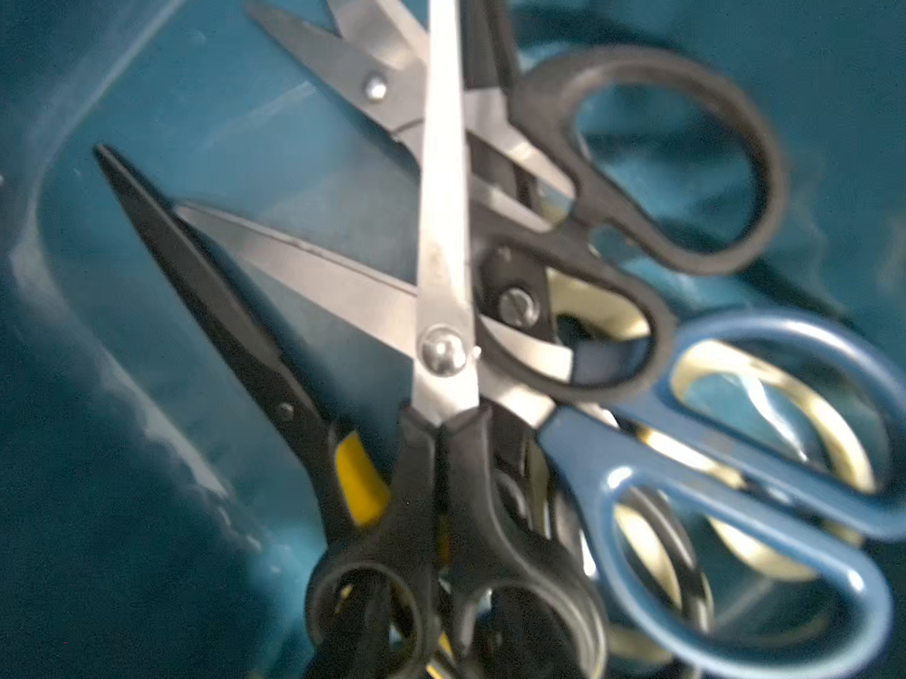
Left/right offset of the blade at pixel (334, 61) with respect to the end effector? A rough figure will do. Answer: left by 2 centimeters
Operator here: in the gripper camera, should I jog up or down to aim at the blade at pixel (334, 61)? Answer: up
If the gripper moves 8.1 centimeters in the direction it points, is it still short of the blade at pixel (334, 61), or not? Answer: no
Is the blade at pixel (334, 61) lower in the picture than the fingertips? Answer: no
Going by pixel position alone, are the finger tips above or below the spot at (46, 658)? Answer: above
